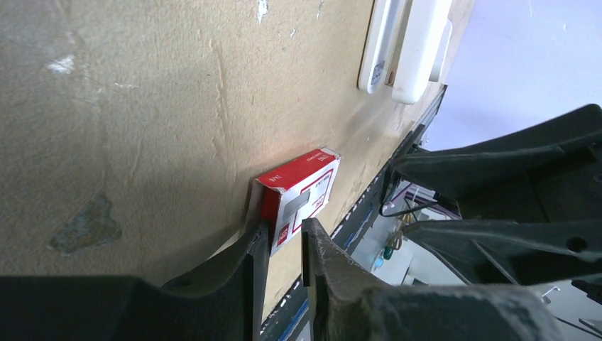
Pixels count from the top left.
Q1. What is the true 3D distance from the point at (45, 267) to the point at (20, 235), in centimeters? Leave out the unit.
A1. 1.2

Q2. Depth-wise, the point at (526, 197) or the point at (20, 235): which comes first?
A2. point at (20, 235)

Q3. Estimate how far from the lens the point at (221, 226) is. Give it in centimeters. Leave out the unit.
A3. 13.4

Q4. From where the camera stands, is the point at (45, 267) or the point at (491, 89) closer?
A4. point at (45, 267)

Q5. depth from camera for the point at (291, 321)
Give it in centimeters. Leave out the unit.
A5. 30.2

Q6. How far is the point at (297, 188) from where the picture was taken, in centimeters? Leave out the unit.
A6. 15.1

